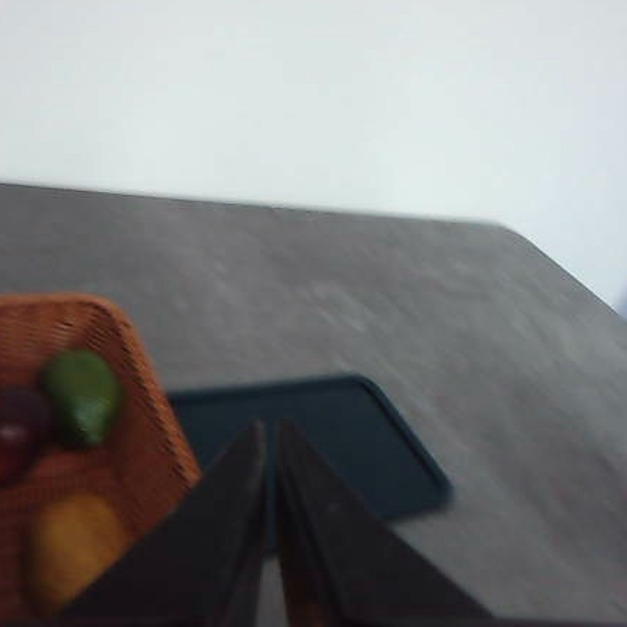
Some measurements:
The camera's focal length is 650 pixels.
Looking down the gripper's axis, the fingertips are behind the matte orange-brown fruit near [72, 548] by 19 centimetres.
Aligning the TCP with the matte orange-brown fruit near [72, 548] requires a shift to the left.
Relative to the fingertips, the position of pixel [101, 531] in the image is lower.
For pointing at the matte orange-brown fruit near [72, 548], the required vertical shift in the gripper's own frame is down.
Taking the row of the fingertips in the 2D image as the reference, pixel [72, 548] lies below it.
